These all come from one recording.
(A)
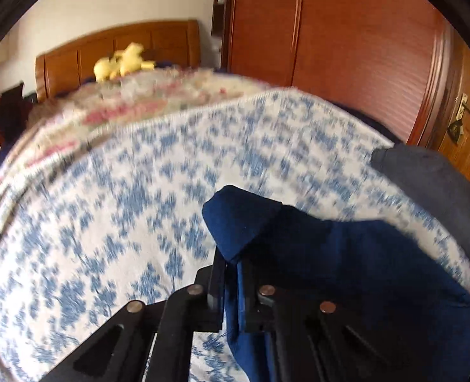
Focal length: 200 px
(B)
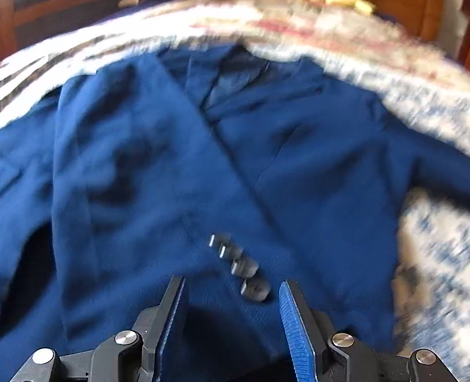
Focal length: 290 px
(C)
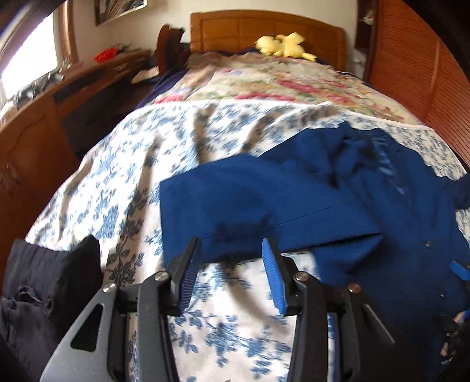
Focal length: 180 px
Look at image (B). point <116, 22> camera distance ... 0.806 m
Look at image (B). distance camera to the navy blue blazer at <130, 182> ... 0.208 m
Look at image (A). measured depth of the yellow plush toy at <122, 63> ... 1.004 m
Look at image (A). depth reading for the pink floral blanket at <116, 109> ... 0.662 m
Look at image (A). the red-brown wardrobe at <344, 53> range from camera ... 0.564 m
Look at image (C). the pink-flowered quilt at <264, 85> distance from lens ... 0.638 m
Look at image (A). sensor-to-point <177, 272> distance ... 0.201 m
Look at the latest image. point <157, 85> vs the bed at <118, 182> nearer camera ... the bed at <118, 182>
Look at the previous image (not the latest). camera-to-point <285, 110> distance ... 0.333 m
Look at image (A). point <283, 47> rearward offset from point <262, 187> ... 0.508 m
